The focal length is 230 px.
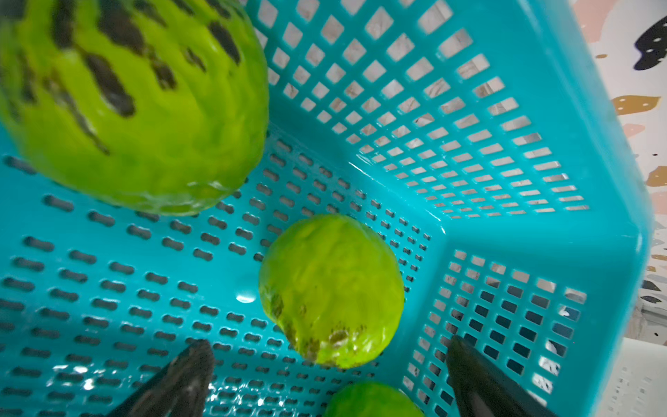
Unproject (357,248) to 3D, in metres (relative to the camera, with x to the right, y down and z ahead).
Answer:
(0.010, 0.016, 0.098)

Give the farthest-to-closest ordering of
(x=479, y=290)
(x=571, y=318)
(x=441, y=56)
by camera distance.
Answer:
(x=479, y=290) > (x=571, y=318) > (x=441, y=56)

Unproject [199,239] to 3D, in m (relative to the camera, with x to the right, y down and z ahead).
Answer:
(-0.072, 0.016, 0.125)

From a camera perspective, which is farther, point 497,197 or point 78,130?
point 497,197

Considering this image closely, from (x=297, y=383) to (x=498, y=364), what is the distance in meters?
0.135

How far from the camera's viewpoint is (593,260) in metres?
0.137

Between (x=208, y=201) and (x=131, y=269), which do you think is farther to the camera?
(x=131, y=269)

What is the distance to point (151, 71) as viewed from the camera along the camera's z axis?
0.054 m

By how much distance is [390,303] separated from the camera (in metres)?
0.097

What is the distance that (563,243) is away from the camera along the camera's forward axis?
14.4 cm

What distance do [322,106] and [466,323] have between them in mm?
173

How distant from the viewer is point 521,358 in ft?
0.483

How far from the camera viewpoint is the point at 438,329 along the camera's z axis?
0.183m

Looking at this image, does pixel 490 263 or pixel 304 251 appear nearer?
pixel 304 251

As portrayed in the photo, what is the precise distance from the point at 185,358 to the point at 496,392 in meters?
0.098

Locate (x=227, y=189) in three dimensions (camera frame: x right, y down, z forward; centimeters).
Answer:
(-3.7, -0.6, 8.3)

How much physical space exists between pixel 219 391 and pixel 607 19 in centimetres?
35.5

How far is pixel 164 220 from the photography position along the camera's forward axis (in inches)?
4.58

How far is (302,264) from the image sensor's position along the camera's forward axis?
0.093m

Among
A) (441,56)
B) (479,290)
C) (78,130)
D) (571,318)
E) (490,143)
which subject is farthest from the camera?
(479,290)

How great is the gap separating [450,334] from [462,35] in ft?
0.593

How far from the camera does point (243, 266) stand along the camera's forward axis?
13.7cm

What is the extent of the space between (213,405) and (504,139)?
205mm
